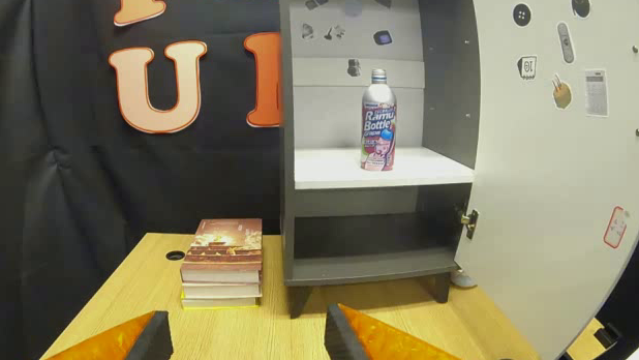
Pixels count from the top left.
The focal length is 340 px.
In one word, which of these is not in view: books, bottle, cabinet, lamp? Lamp
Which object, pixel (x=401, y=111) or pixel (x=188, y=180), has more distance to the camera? pixel (x=188, y=180)
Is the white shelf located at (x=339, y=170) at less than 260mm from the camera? No.
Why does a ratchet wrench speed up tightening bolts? It turns the bolt in one direction and swings back freely, so you needn't lift it off and reposition it.
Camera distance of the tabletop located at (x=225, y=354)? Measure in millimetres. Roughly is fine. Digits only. 531
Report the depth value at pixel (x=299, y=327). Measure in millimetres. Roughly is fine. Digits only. 631
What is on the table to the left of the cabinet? A stack of books
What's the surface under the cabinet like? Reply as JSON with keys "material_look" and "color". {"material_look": "wood", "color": "light tan"}
